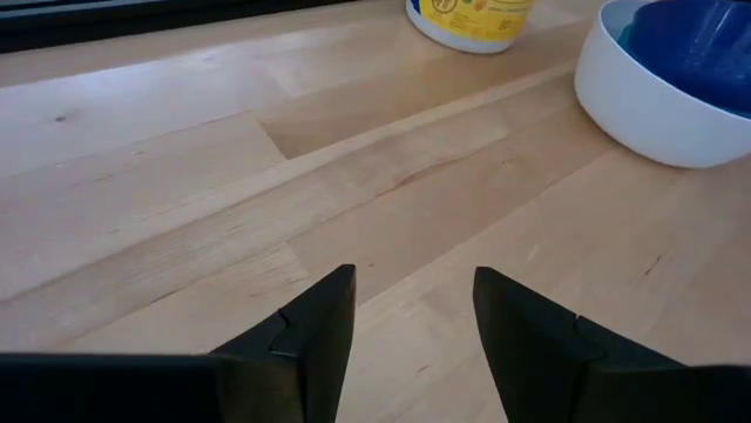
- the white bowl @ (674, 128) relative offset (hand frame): Right by 181 mm, up by 25 mm, forward by 153 mm.
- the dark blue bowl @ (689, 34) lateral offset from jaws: Right by 222 mm.
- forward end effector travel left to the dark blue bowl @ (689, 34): 215 mm.
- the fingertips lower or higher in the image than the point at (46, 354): Higher.
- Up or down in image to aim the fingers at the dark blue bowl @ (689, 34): Up.
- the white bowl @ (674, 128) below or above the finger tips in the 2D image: Above.
